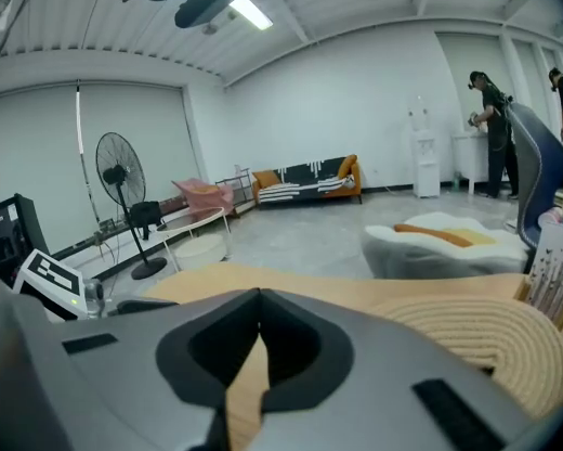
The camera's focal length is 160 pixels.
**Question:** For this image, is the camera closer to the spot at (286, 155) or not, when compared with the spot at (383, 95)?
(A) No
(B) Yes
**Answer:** (A)

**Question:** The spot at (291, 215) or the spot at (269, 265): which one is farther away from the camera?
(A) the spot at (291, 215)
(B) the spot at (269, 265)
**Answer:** (A)

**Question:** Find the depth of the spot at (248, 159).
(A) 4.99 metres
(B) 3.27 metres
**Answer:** (B)

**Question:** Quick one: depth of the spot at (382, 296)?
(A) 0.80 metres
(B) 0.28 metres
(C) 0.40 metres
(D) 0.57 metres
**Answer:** (B)

